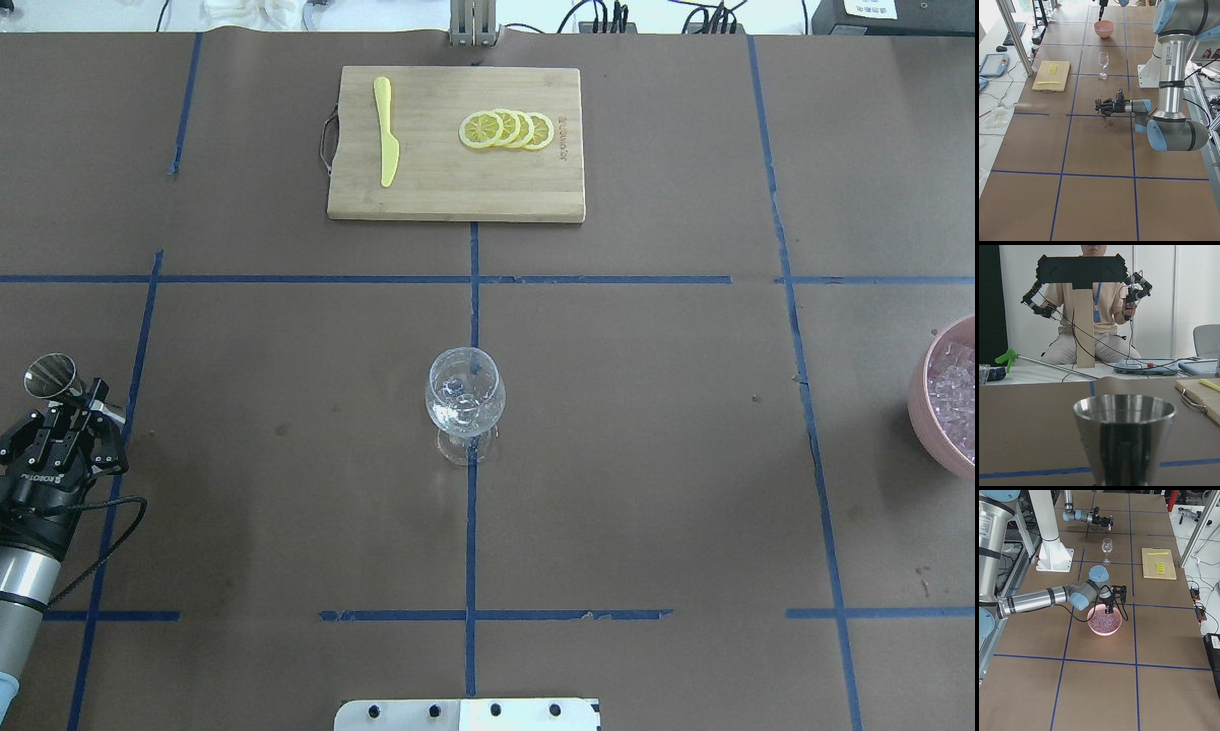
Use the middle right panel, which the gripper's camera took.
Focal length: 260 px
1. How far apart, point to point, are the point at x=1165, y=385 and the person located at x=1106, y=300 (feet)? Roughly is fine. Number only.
4
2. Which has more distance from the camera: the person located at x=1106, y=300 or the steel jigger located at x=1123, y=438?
person
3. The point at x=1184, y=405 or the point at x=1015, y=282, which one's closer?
point at x=1184, y=405
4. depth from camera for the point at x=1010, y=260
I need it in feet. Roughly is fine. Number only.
8
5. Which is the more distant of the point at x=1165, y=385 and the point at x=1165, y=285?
point at x=1165, y=285
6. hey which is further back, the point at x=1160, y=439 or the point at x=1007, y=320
point at x=1007, y=320
